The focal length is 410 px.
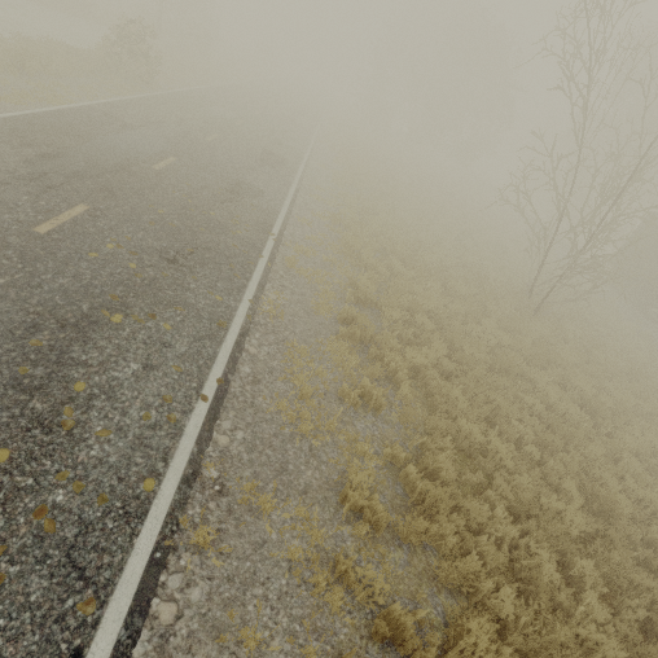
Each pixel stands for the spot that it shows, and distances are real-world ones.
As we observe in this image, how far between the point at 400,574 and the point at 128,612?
3027 mm

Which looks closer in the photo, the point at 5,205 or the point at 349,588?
the point at 349,588

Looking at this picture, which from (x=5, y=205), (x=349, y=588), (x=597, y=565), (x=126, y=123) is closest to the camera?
(x=349, y=588)

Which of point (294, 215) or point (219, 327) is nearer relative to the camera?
point (219, 327)

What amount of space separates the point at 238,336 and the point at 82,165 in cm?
634

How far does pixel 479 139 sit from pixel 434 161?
5.07m

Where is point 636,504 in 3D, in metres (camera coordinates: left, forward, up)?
(-6.56, 8.68, -3.71)

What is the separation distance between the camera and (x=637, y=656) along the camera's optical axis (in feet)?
19.1

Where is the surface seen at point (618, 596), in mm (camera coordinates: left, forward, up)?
(-4418, 6291, -4052)

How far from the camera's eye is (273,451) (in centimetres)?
593

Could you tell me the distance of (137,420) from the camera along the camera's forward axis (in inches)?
207

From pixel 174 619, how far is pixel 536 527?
529 centimetres

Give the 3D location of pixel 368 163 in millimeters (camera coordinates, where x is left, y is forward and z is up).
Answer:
(-2561, 25785, 10566)

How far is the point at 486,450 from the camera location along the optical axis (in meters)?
8.01

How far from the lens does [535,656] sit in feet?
16.5

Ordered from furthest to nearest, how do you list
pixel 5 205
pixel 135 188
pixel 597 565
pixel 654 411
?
1. pixel 654 411
2. pixel 135 188
3. pixel 5 205
4. pixel 597 565

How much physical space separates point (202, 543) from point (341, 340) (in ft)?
15.9

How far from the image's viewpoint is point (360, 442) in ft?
21.3

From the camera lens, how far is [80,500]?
4303mm

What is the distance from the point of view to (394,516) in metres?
5.86

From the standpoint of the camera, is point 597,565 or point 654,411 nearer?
point 597,565

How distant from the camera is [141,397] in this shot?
18.2ft

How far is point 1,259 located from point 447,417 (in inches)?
318
